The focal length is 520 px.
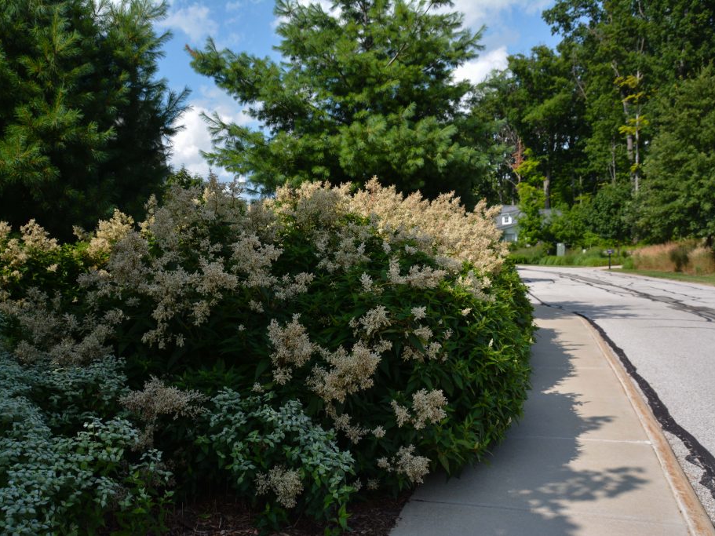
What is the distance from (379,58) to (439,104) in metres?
1.78

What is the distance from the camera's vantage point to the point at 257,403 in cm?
327

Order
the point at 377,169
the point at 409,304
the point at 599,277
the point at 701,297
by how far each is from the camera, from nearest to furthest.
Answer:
the point at 409,304 → the point at 377,169 → the point at 701,297 → the point at 599,277

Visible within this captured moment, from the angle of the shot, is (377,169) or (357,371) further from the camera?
(377,169)

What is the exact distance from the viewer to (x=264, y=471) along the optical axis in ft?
10.1

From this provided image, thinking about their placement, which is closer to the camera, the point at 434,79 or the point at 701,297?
the point at 434,79

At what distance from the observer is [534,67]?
5699cm

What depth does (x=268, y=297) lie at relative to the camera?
13.1ft

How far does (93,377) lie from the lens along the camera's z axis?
10.5 ft

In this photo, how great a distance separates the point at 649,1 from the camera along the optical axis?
46007 mm

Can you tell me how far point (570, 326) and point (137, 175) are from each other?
8.86 metres

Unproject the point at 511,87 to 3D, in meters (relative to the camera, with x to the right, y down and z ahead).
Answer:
(17.15, -20.11, 57.94)

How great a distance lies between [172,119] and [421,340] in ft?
26.1

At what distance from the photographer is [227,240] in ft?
15.3

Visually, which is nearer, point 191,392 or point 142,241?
point 191,392

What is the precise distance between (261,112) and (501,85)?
20.9ft

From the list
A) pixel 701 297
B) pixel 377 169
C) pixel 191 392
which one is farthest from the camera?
pixel 701 297

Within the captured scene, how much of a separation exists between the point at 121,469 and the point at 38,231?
3.50 m

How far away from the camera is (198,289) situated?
3.64 m

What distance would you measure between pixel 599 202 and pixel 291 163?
41553mm

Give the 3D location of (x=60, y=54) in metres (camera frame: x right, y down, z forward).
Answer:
(-4.44, -3.20, 7.84)

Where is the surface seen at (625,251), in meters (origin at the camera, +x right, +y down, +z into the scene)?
(21.28, -1.31, 41.16)

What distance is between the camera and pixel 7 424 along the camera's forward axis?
2614 millimetres
